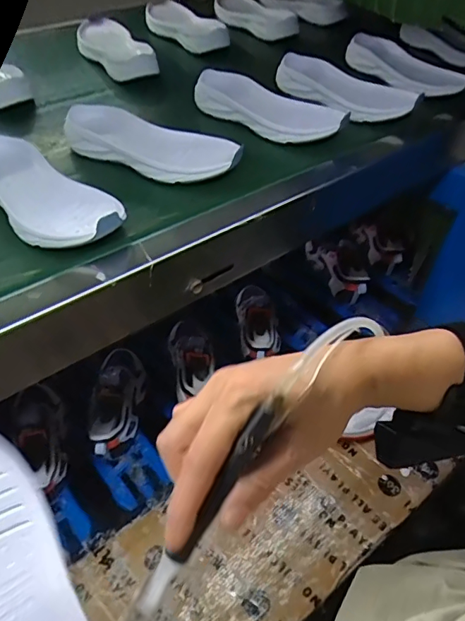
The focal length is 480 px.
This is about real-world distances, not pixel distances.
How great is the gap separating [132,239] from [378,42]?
1.610 ft

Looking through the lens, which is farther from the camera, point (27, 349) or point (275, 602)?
point (27, 349)

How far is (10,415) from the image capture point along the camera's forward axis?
689mm

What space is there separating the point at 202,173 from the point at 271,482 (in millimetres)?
366

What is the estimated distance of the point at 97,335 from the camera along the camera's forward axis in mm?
750

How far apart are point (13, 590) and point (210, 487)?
16.0 cm

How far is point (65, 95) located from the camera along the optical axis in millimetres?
664

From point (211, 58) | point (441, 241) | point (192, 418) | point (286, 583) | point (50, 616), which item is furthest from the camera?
point (441, 241)

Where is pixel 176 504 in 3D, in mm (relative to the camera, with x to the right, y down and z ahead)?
(-29, 103, 252)

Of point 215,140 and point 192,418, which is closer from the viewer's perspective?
point 192,418

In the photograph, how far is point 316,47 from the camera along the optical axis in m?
0.825

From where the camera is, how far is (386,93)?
632mm

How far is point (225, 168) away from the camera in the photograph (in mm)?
528

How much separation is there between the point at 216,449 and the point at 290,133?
449mm

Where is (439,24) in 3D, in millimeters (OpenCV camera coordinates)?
(281, -387, 663)

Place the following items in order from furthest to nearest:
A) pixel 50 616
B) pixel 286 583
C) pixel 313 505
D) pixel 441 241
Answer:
pixel 441 241 → pixel 313 505 → pixel 286 583 → pixel 50 616

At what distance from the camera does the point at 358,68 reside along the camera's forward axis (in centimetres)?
72.3

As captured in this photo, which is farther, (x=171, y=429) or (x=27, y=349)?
(x=27, y=349)

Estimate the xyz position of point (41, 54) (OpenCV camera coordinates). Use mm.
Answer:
(-272, -364, 707)

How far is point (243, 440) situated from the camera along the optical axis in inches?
10.18

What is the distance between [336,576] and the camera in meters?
0.603

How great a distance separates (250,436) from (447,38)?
27.54 inches

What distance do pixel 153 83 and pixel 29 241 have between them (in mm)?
353
